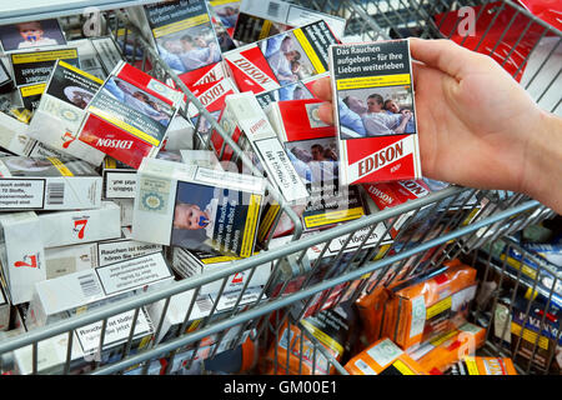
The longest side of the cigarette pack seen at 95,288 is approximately eight centimetres.
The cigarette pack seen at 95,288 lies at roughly fifty-one centimetres from the camera.
